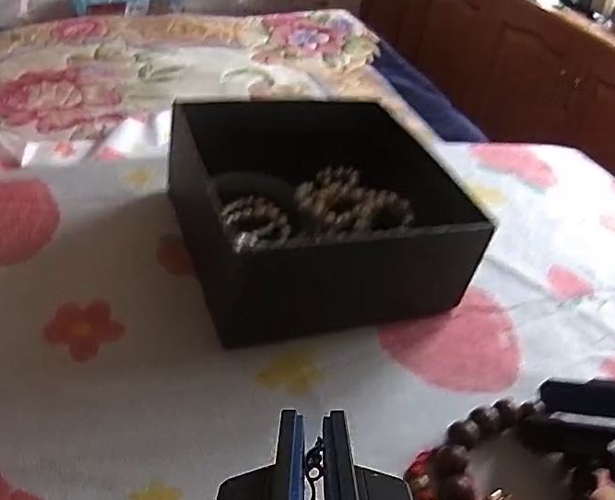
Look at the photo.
[INFO] the spot at pixel <314, 180> depth from viewpoint: 35.3 cm.
[INFO] the spot at pixel <100, 406>/the spot at pixel <8, 250> closer to camera: The spot at pixel <100, 406>.
[INFO] the spot at pixel <486, 350>-to-spot at pixel <504, 19> depth gap: 132.5 cm.
[INFO] lens-to-spot at pixel <286, 244> distance: 21.3 cm.
[INFO] the spot at pixel <8, 250> to the spot at pixel <504, 19> straight line: 169.8 cm.
